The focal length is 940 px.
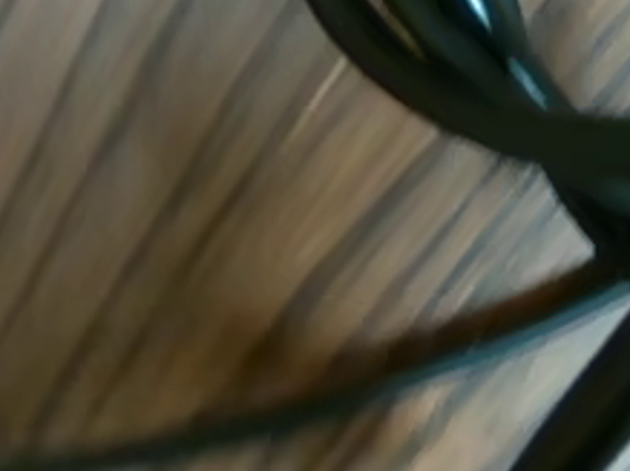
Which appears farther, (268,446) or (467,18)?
(268,446)

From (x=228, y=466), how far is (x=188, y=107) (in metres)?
0.043

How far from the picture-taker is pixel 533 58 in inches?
3.70

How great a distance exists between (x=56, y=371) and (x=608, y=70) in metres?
0.072

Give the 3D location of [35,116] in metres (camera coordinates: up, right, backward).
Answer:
(0.013, -0.029, -0.106)

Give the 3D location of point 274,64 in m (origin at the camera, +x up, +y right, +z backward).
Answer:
(0.018, -0.004, -0.101)

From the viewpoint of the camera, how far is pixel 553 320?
0.104 m

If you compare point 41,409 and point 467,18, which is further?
point 41,409

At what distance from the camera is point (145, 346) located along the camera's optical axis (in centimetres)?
11.2

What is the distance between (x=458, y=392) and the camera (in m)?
0.109

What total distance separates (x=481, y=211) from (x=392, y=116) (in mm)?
14

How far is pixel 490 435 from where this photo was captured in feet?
0.362

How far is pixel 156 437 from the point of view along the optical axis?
11.4cm

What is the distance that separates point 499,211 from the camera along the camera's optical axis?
0.103 m

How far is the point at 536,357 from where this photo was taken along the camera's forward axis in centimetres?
10.7

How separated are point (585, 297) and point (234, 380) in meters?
0.042

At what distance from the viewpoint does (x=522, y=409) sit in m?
0.109

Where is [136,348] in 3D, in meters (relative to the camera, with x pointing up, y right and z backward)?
(-0.013, -0.020, -0.112)

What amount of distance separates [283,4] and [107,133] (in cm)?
2.4
